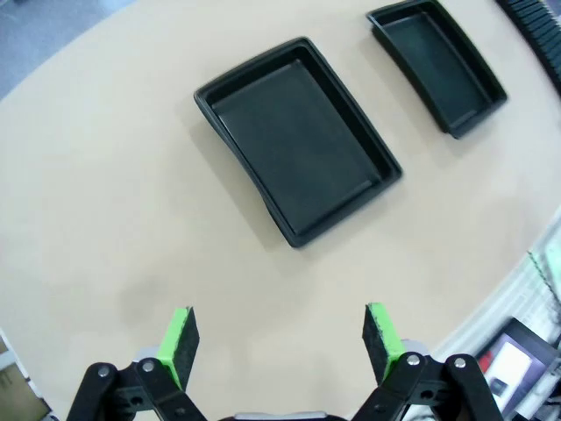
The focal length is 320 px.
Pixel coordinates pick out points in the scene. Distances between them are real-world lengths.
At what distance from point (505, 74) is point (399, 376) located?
20.08 inches

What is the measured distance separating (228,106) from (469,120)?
0.287m

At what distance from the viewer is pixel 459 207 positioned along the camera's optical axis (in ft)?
1.145

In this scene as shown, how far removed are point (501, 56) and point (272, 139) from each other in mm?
414

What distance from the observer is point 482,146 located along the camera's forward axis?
359mm

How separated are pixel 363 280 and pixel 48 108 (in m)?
0.428

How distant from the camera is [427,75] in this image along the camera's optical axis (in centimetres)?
35.3

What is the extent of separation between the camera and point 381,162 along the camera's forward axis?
1.050 feet

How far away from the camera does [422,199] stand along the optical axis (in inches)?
13.51

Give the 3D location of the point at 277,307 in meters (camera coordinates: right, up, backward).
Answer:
(-0.003, -0.095, -0.318)

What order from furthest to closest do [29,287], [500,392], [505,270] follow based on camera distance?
1. [500,392]
2. [505,270]
3. [29,287]

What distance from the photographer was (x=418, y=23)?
361mm

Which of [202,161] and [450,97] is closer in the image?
[202,161]

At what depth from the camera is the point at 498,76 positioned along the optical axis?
0.373m

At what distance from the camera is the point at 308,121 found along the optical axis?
33.1cm

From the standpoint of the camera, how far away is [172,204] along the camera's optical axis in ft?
1.022

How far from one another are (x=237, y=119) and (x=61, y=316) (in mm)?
300

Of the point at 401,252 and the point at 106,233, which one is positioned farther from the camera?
the point at 401,252

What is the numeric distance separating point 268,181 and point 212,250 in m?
0.090

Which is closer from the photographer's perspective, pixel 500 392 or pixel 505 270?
pixel 505 270

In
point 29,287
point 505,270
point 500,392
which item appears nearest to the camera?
point 29,287

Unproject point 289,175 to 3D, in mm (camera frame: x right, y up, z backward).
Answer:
(9, 41, -326)

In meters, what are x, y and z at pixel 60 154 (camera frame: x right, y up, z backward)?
(-0.254, 0.070, -0.299)
